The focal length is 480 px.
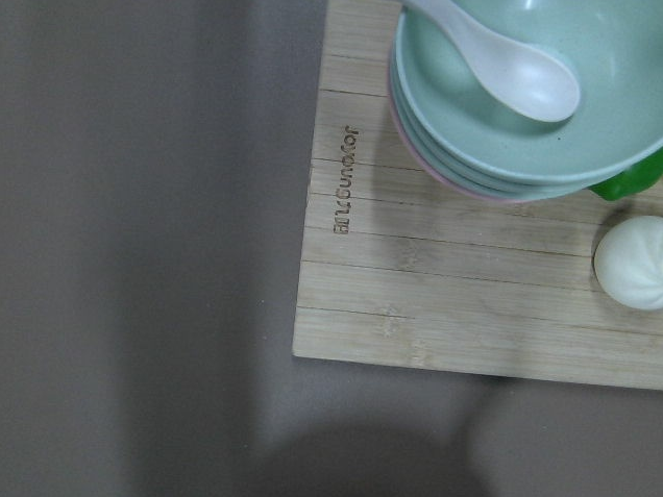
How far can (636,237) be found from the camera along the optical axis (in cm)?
30.0

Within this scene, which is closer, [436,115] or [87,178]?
[436,115]

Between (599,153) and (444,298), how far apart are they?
13.5cm

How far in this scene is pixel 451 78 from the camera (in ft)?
0.866

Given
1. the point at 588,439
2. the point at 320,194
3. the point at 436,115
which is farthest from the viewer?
the point at 588,439

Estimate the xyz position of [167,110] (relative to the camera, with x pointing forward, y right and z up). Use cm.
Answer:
(32.4, -11.0, 9.3)

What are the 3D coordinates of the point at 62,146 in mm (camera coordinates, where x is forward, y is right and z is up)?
(323, -181, 69)

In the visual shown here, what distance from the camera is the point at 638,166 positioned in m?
0.280

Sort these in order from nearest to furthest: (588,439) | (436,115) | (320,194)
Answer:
(436,115) < (320,194) < (588,439)

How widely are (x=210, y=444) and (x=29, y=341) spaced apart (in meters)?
0.141

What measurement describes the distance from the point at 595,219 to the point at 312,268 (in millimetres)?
195

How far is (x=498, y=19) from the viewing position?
0.259 metres

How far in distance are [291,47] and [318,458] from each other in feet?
0.930

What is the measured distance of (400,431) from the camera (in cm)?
33.7

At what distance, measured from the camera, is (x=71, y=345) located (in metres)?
0.329

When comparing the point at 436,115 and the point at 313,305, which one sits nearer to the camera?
the point at 436,115

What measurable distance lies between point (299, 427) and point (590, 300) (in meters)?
0.218

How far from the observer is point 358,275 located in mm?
322

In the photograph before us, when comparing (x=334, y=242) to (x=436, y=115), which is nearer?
(x=436, y=115)

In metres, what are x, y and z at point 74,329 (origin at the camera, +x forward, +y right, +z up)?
(0.328, -0.175, -0.055)

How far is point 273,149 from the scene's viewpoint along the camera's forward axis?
327 mm

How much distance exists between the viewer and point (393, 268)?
32.2cm

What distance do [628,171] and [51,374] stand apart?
391 mm
